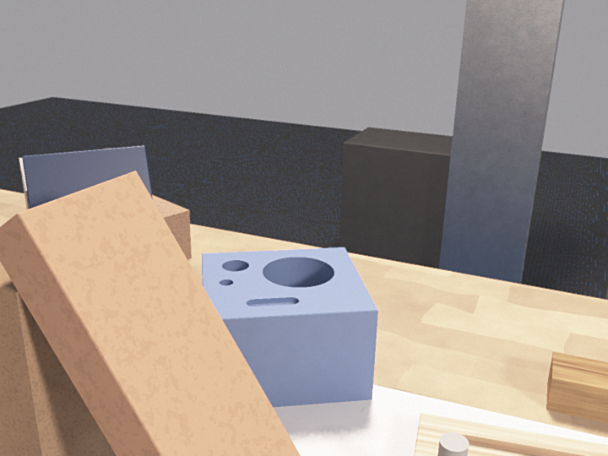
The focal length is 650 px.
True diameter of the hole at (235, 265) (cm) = 1.7
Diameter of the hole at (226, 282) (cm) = 0.9
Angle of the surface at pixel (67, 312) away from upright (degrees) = 0
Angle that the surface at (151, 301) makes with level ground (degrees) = 55
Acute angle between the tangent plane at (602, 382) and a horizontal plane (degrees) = 0
